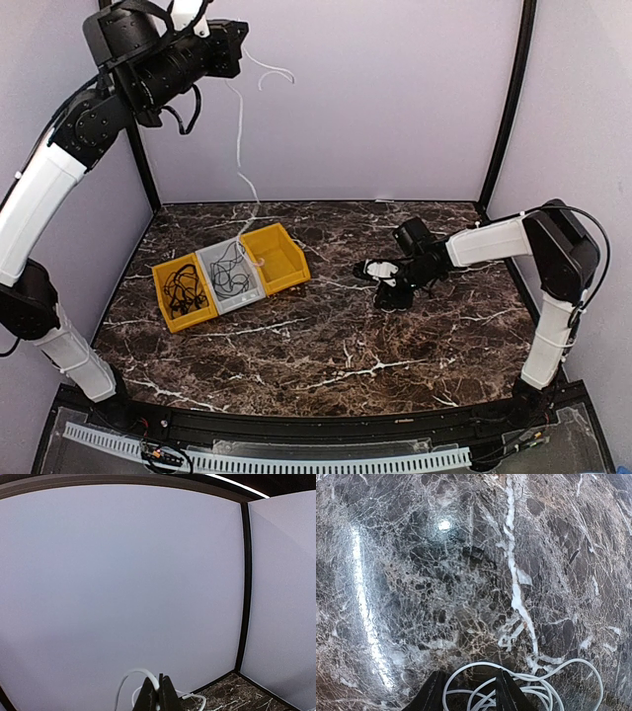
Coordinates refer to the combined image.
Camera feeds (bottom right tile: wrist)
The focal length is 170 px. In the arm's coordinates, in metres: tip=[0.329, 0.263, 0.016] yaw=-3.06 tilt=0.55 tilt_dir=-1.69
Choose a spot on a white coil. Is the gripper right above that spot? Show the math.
White coil: at (528, 677)
Where the gripper would land: (469, 675)
Gap right in the picture: about 0.042 m
Gap up in the picture: about -0.005 m
Picture right, in the arm's axes = (cos(yaw), sin(yaw)) = (cos(-3.06), sin(-3.06)) = (-0.997, -0.082)
Picture up, in the arm's axes = (-sin(yaw), cos(yaw)) = (0.082, -0.997)
Move = gap right * picture right + gap up * picture up = 0.042 * (-0.997, -0.082) + (-0.005) * (0.082, -0.997) = (-0.042, 0.002) m
Target = tip + move = (0.329, 0.263) + (-0.042, 0.002) = (0.287, 0.265) m
Length of the move = sqrt((-0.042)^2 + 0.002^2) = 0.042 m
Lined up (within 0.02 m)? 0.042 >= 0.02, so no
